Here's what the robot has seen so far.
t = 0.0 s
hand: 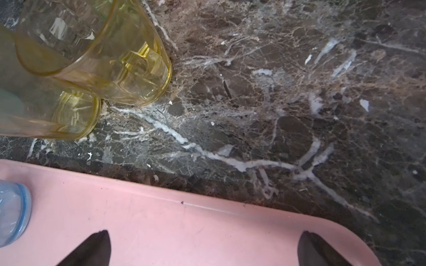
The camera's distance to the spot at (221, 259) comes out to 15.6 cm.
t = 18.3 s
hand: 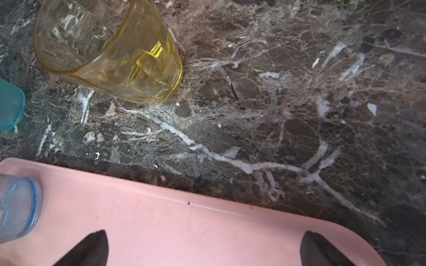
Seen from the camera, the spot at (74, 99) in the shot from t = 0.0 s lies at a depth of 21.1 cm.
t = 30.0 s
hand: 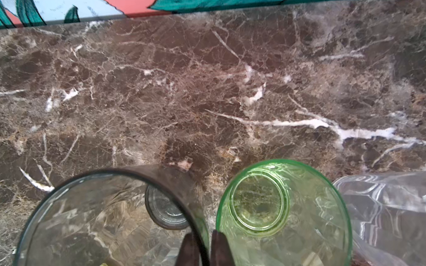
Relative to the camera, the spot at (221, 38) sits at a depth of 24.4 cm.
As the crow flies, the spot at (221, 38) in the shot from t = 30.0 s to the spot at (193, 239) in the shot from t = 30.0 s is 21.5 cm.
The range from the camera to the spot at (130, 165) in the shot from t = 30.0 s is 23.4 cm.
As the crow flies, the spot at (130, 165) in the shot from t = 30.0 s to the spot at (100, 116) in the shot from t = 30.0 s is 6.6 cm.
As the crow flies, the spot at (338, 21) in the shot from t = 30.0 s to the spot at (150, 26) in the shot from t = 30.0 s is 21.7 cm.
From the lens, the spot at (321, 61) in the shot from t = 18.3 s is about 16.9 cm away.
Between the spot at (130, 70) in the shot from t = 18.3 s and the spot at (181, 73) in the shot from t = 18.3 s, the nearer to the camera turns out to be the spot at (130, 70) in the shot from t = 18.3 s.
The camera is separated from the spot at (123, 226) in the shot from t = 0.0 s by 18.2 cm.
